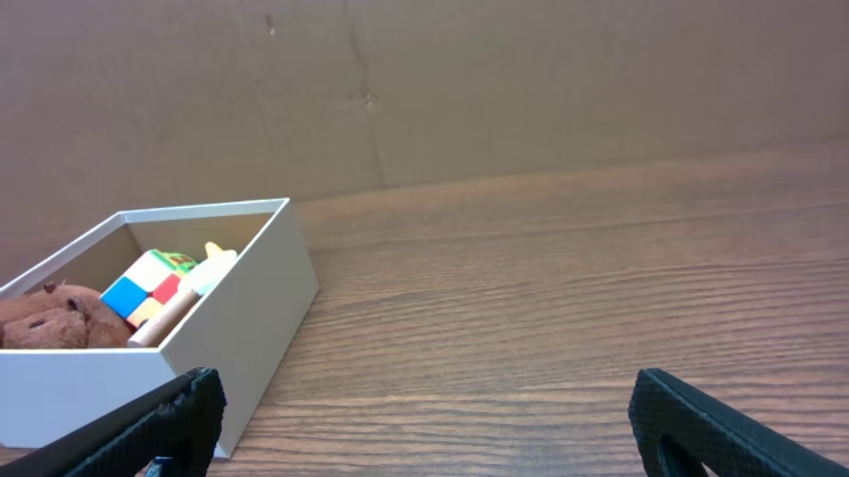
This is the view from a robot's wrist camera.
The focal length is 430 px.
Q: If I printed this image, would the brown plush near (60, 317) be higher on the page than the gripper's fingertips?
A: yes
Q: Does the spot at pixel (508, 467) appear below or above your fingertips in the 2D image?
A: below
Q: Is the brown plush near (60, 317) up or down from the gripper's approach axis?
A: down
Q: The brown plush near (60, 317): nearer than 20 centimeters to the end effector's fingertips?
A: no
